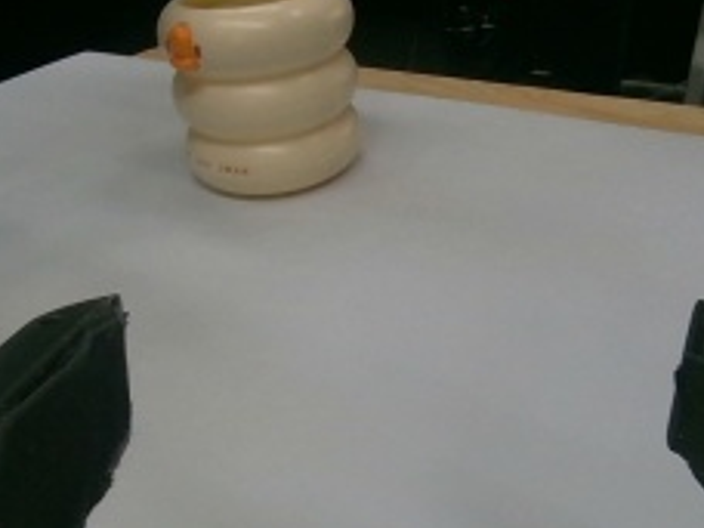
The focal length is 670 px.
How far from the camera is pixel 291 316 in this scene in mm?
281

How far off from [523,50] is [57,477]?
7.310 ft

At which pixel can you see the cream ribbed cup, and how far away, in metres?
[270, 88], 0.338 metres

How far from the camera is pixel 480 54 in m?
1.948

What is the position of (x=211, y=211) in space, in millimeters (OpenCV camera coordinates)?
(-77, -28, 365)

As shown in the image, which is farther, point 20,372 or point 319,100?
point 319,100

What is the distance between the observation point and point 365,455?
0.215 metres

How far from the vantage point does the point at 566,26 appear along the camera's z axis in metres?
1.840

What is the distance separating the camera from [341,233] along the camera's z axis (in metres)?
0.334

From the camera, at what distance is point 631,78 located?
5.570 feet

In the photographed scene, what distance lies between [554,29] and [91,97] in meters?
1.653

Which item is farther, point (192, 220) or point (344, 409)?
point (192, 220)

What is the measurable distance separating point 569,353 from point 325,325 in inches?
3.73

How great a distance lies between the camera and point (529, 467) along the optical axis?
0.205 meters

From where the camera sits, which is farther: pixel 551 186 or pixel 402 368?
pixel 551 186

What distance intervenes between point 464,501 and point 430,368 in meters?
0.059

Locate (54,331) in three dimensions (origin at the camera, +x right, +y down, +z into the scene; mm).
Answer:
(-36, 8, 80)

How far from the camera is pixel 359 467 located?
21.1 cm
